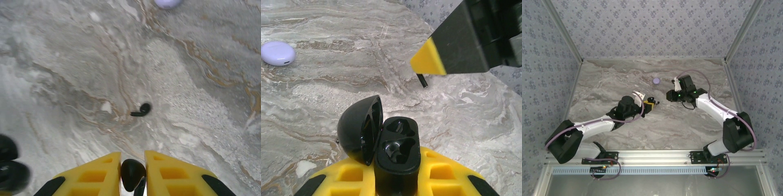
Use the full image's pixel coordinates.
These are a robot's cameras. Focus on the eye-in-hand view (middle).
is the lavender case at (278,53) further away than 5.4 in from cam Yes
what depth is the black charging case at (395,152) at 3.0 in
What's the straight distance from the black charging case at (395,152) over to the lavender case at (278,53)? 11.1 in
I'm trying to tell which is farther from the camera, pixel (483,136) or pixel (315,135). Pixel (483,136)
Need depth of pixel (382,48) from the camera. 15.9 in
